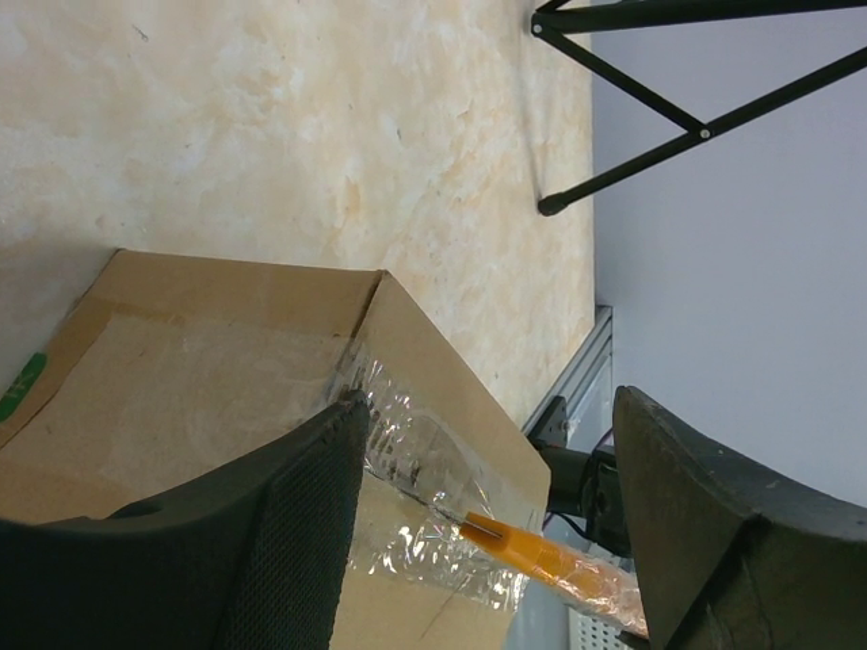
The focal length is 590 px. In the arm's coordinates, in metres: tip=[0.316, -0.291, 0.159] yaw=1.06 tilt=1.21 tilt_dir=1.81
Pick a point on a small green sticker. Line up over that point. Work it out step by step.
Small green sticker: pixel (19, 389)
Going straight down, the gripper lands at: (385, 384)
Gap right in the picture ≈ -0.039 m
Gap up in the picture ≈ -0.006 m
Picture right, in the arm's axes = (cos(yaw), sin(yaw)) = (cos(1.06), sin(1.06)) = (0.489, 0.872)
Picture up, in the arm's axes = (-sin(yaw), cos(yaw)) = (-0.872, 0.489)
Move = gap right * picture right + gap up * picture up = -0.039 * (0.489, 0.872) + (-0.006) * (-0.872, 0.489) = (-0.014, -0.037) m
New position = tip + move = (0.316, -0.291) + (-0.014, -0.037) = (0.302, -0.328) m
Distance to move = sqrt((-0.014)^2 + (-0.037)^2) = 0.040 m
Lined up before moving (within 0.02 m)? 0.040 >= 0.02, so no
